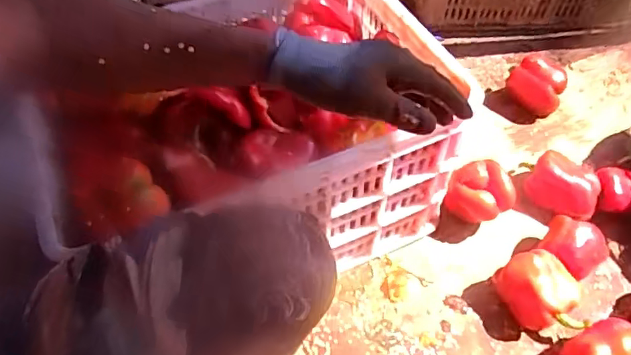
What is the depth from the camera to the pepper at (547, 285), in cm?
73.4
